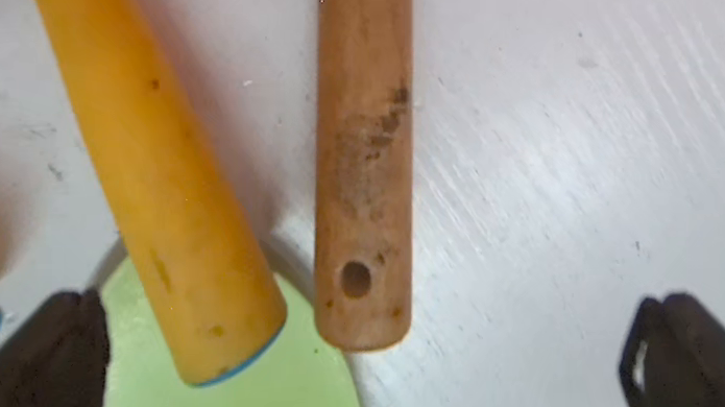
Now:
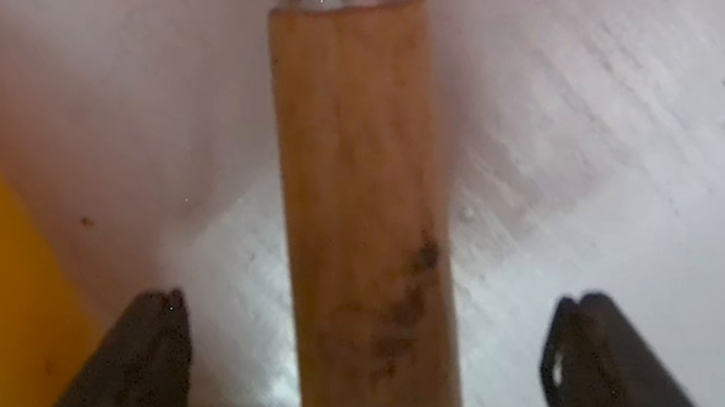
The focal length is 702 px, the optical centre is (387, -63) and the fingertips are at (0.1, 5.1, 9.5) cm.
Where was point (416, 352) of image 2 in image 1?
[392, 148]
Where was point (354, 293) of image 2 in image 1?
[360, 109]
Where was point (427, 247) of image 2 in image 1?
[402, 90]
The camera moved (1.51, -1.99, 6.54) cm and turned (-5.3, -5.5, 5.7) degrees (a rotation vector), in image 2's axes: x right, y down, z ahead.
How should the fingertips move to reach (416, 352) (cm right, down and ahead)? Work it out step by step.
Same point in image 1: (392, 148)
Lens distortion: small
With the camera's turn undone = (392, 148) rotated by (5.3, 5.5, -5.7) degrees = (476, 75)
Disparity in y = 75 - 352 = -277 px
Pixels from centre = 75 - (-63) = 138 px
Depth = (focal length · move down - pixels from centre · move ahead) / disparity = (702 · (-1.99) - 138 · 6.54) / (-277) = (-1396.98 - 902.52) / (-277) = -2299.5 / (-277) = 8.3 cm
Right of the camera ≈ 0.3 cm
Down from the camera ≈ 4.6 cm
Offset = (right, down, depth) - fingertips = (0.3, 4.6, 8.3) - (0.1, 5.1, 9.5) = (0.2, -0.5, -1.2) cm
If I closed now, would that point be between the fingertips? yes
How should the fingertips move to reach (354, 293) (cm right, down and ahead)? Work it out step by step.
Same point in image 1: (360, 109)
Lens distortion: small
With the camera's turn undone = (360, 109) rotated by (5.3, 5.5, -5.7) degrees = (441, 40)
Disparity in y = 40 - 293 = -253 px
Pixels from centre = 40 - (-63) = 103 px
Depth = (focal length · move down - pixels from centre · move ahead) / disparity = (702 · (-1.99) - 103 · 6.54) / (-253) = (-1396.98 - 673.62) / (-253) = -2070.6 / (-253) = 8.2 cm
Right of the camera ≈ -0.4 cm
Down from the camera ≈ 3.9 cm
Offset = (right, down, depth) - fingertips = (-0.4, 3.9, 8.2) - (0.1, 5.1, 9.5) = (-0.5, -1.2, -1.3) cm
If I closed now, would that point be between the fingertips? maybe
